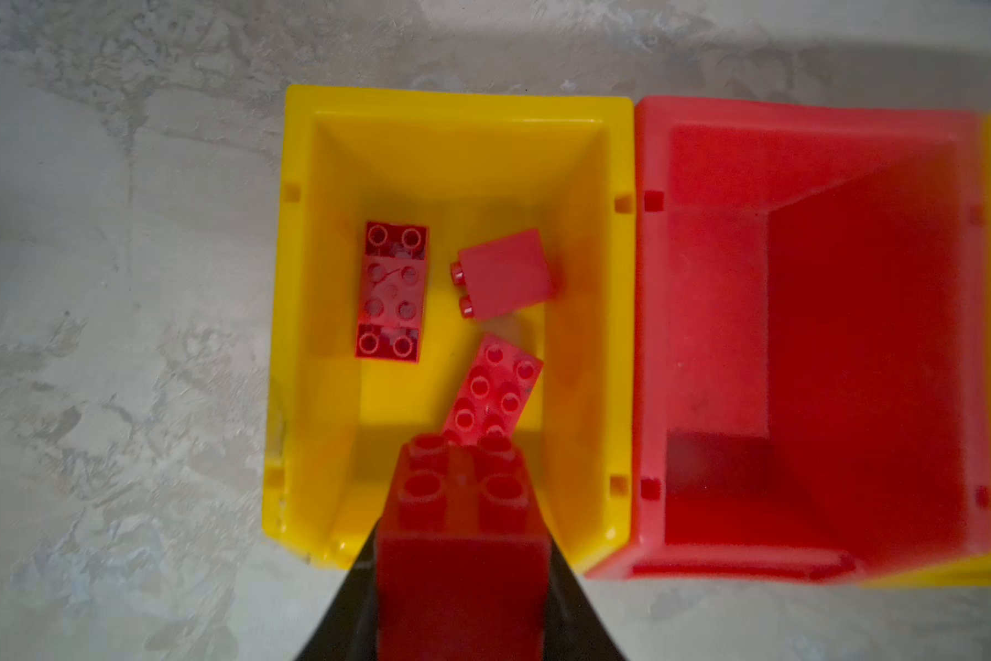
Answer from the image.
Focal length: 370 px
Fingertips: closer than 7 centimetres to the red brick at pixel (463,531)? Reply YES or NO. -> YES.
